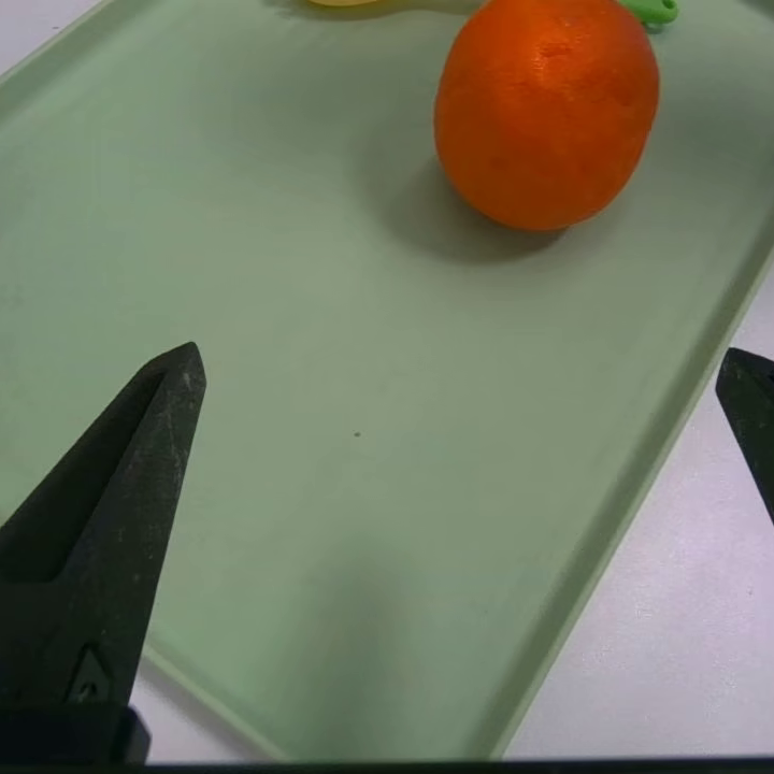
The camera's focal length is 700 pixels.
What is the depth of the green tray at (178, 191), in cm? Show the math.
Actual size ≈ 27.3 cm
Edge pixels: (0, 80), (666, 448)
Apparent size = √((666 − 0)² + (448 − 80)²) = 761 px
Distance from the camera = focal length × actual size / apparent size = 700 × 27.3 / 761 = 25.1 cm
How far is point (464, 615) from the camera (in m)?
0.21
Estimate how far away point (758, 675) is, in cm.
21.5
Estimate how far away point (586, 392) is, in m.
0.24
